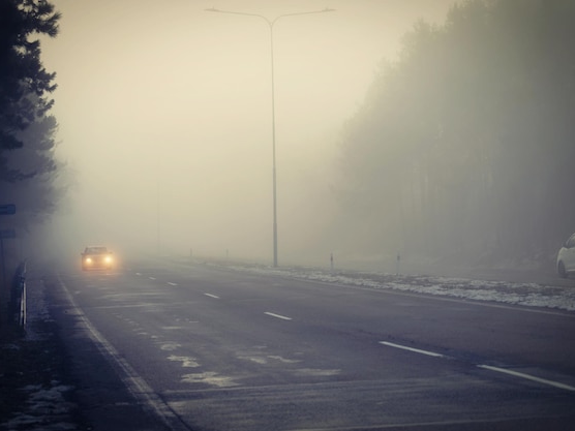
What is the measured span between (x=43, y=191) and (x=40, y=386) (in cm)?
7116

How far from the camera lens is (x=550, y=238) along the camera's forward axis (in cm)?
4780

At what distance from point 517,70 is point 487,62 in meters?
2.53

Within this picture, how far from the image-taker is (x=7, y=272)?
2276 inches

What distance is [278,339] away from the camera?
1603 cm

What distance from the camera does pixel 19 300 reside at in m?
22.6

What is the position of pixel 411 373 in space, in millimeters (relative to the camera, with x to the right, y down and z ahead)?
(1657, 2121, 11473)

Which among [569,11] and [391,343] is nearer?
[391,343]

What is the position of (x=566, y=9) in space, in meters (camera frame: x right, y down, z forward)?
(14.23, -10.51, 43.76)

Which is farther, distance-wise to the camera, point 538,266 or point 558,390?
point 538,266

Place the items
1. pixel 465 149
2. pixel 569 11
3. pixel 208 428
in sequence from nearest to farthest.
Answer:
pixel 208 428, pixel 569 11, pixel 465 149

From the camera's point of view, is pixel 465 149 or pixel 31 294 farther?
pixel 465 149

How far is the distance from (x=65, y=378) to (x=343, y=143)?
2171 inches

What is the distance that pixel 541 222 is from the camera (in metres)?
48.2

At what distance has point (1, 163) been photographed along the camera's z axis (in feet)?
151

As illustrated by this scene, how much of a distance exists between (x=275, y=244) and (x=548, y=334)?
33.3 m

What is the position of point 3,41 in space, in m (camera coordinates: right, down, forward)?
(-10.16, -6.22, 30.52)

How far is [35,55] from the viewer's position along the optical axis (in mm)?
40882

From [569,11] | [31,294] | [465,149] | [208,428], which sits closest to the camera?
[208,428]

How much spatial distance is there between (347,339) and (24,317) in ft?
29.3

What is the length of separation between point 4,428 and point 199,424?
6.45 feet

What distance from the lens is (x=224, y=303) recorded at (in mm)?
25378

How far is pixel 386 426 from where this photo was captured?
8.26m
